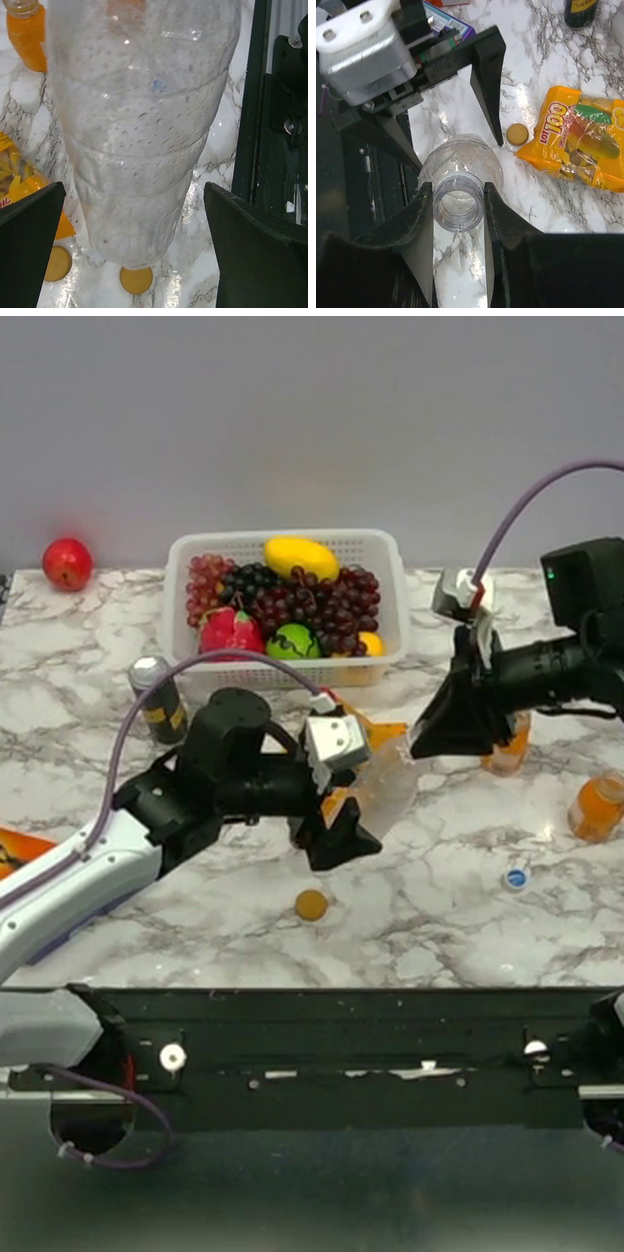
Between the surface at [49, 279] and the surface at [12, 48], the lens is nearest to the surface at [49, 279].
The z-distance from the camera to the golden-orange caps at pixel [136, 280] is 299 mm.
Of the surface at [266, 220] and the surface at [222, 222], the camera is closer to the surface at [266, 220].
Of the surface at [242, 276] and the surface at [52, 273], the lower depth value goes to the surface at [242, 276].
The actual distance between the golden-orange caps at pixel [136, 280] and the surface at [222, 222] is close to 225 mm.
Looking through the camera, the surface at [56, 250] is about 294 mm away.
